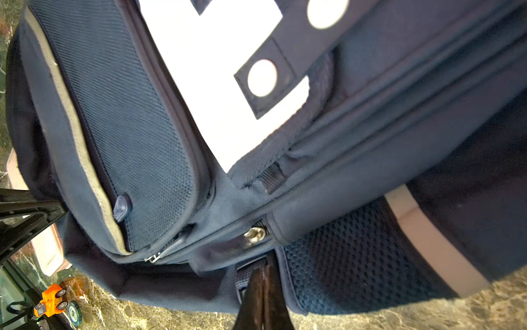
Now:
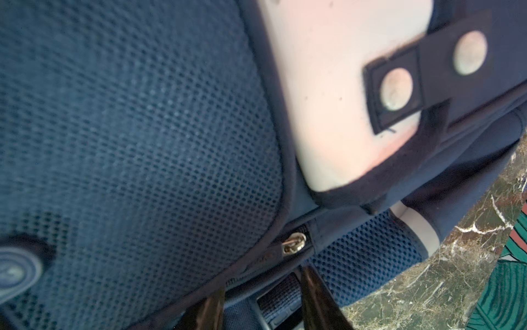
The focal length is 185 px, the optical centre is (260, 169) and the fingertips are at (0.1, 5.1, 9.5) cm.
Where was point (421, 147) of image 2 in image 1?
[300, 121]
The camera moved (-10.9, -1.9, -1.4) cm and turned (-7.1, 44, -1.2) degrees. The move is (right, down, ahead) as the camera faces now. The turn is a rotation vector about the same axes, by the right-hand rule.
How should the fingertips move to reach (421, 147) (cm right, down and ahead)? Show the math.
In image 1: (300, 121)
Lens distortion: small
Corrected for the turn = (300, 121) rotated by (7.1, -44, 1.2) degrees = (145, 84)
Shift in x = 145 - 421 = -276 px
Pixels from centre = 145 - 260 = -115 px
Depth = (focal length * move right - pixels from centre * move ahead) / shift = (185 * (-10.9) - (-115) * (-1.4)) / (-276) = (-2016.5 - 161) / (-276) = -2177.5 / (-276) = 7.9 cm
Right of the camera = (x - centre x) * depth / focal length = (421 - 260) * 7.9 / 185 = 6.9 cm
Down from the camera = (y - centre y) * depth / focal length = (147 - 169) * 7.9 / 185 = -0.9 cm
Offset = (right, down, depth) - fingertips = (6.9, -0.9, 7.9) - (0.1, 5.1, 9.5) = (6.8, -6.0, -1.6) cm
Is that point where the fingertips would close? no
